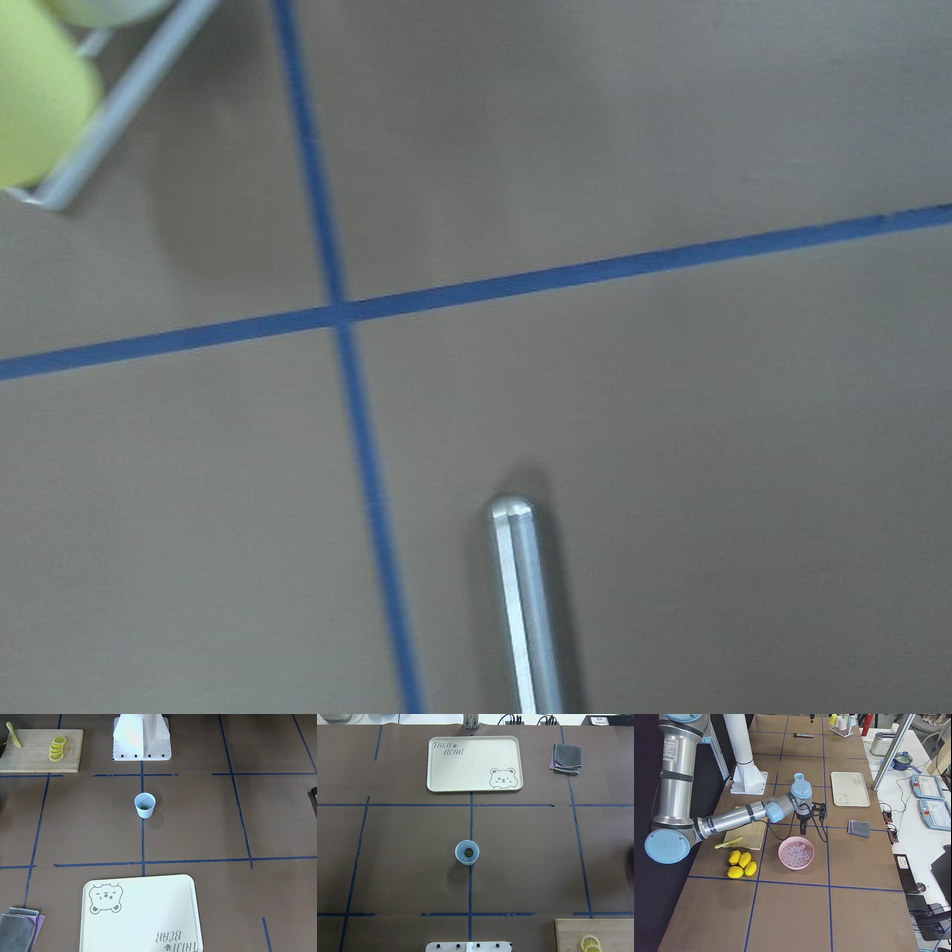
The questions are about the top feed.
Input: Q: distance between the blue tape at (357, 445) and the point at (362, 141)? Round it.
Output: approx 15 cm
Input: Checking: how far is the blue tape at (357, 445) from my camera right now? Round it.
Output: Roughly 33 cm from the viewpoint.
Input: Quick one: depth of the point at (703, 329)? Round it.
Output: 33 cm from the camera.
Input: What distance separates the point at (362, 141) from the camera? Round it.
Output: Roughly 33 cm from the viewpoint.
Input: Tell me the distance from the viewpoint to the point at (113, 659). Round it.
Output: 33 cm, roughly.
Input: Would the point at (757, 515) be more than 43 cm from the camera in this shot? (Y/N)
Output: N
